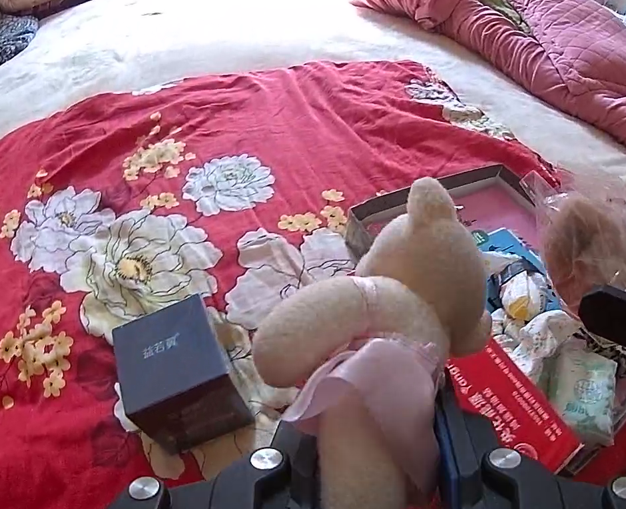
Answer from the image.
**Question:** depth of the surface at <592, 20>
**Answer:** 30.7 in

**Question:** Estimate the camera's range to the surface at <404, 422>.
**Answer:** 3.0 in

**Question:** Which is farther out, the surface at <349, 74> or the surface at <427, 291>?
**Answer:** The surface at <349, 74>

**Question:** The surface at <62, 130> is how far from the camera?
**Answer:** 20.8 in

